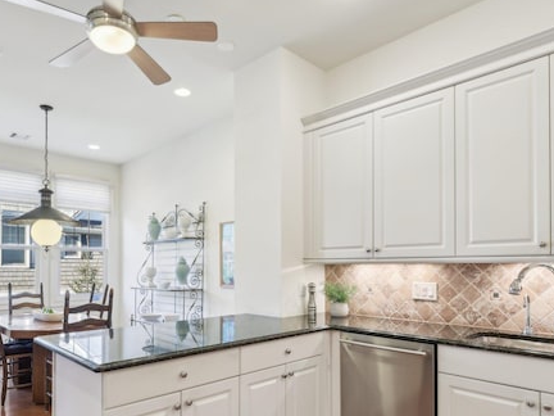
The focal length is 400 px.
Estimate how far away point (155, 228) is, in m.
5.316
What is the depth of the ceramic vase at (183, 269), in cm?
481.1
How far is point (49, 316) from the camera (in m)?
4.105
